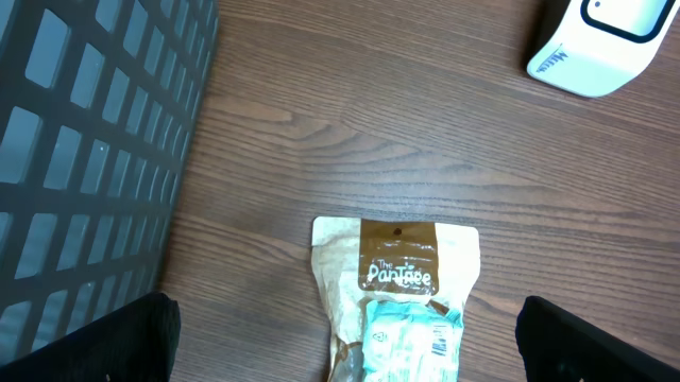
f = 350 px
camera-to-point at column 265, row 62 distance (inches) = 13.7
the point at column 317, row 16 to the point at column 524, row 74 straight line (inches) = 8.9
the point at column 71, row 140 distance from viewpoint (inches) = 5.7
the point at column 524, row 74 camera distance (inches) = 14.2
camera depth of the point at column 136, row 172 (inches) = 8.2
